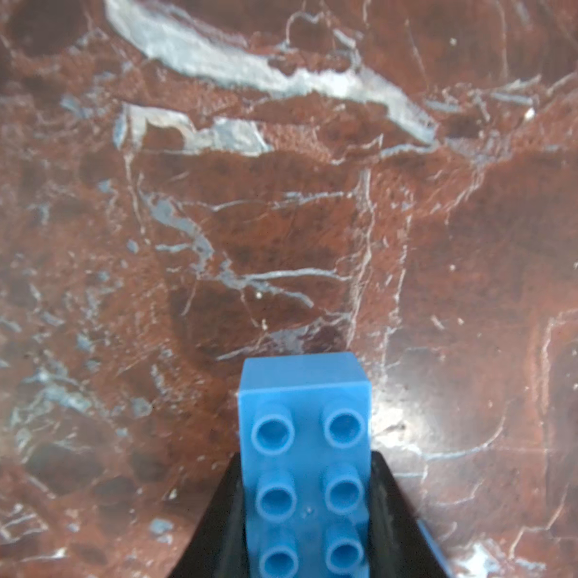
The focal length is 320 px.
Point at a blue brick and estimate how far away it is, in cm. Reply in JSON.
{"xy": [306, 396], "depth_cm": 7.6}
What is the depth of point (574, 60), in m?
0.089
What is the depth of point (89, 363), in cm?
8.7
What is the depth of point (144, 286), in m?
0.086
